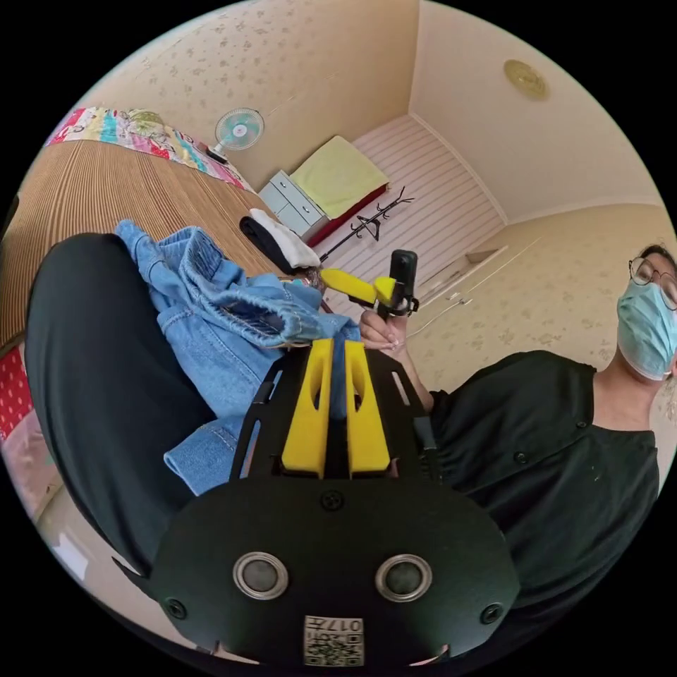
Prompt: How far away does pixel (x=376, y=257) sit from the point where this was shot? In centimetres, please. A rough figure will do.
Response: 333

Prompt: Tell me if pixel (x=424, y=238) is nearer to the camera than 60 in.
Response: No.

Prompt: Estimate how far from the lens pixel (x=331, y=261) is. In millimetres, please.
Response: 3463

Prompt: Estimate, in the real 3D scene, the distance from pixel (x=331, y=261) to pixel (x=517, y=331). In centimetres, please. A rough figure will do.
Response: 321

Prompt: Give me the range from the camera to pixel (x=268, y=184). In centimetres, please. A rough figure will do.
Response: 246

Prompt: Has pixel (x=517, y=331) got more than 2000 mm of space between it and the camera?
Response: No.

